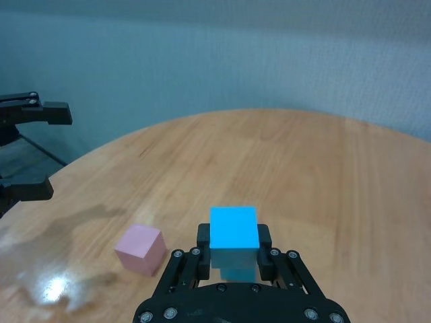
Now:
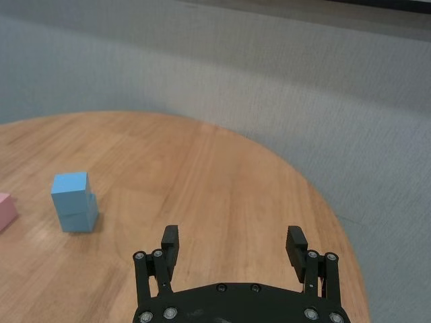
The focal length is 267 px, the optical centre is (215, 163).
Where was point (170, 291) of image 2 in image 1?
on the gripper
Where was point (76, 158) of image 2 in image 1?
[210, 172]
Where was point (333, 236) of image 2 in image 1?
out of view
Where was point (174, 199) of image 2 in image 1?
[348, 234]
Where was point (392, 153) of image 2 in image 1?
out of view
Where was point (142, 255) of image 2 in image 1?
on the gripper
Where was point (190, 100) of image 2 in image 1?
[328, 91]
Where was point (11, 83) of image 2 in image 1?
[125, 86]
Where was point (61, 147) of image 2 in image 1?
[191, 159]
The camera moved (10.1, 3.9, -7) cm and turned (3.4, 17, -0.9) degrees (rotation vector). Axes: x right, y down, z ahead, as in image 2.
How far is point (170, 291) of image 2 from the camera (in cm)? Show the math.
Same point in image 1: it moves with the camera, so can't triangulate
Depth by eye ≈ 11.8 cm
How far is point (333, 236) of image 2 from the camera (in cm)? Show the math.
Same point in image 1: out of view, so can't triangulate
Depth by eye ≈ 32.0 cm
